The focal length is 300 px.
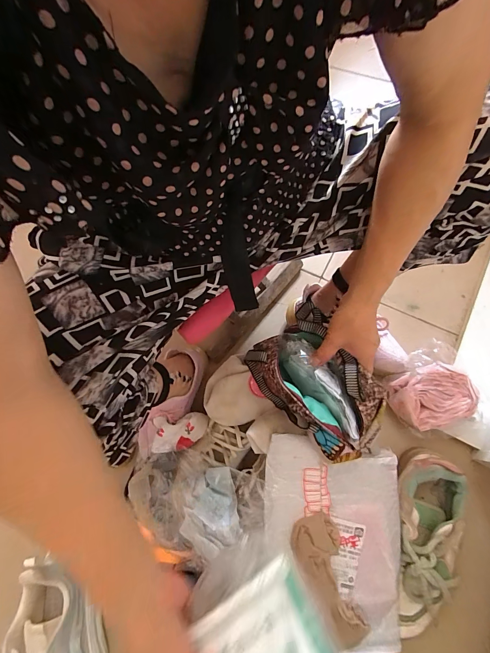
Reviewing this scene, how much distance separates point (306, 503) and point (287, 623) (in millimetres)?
157

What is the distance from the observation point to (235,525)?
1.404ft

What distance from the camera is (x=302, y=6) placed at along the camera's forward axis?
0.15m

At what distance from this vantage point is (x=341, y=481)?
1.374ft

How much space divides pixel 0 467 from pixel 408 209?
384mm

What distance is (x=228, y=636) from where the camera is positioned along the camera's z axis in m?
0.26

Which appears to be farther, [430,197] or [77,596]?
[77,596]

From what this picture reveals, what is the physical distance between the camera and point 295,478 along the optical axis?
1.368 ft

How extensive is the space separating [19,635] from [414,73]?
0.79m

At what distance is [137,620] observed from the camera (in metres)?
0.23

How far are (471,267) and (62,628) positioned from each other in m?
0.89

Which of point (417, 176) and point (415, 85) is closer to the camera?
point (415, 85)

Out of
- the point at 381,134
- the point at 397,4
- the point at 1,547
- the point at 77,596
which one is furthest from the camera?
the point at 1,547

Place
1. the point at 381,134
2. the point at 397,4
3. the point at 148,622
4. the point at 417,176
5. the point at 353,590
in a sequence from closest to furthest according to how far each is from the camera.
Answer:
1. the point at 397,4
2. the point at 148,622
3. the point at 417,176
4. the point at 381,134
5. the point at 353,590

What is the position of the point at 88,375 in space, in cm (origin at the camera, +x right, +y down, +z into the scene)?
(-14.4, 4.6, 27.8)

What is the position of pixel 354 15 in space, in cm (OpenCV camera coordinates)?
(5.5, -15.7, 15.1)

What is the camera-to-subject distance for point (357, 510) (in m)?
0.42

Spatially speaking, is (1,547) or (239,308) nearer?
(239,308)

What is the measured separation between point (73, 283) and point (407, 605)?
23.79 inches

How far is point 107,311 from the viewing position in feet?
1.00

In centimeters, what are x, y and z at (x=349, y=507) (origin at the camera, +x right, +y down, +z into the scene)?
(14.1, 24.6, 41.6)

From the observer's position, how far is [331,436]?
14.91 inches
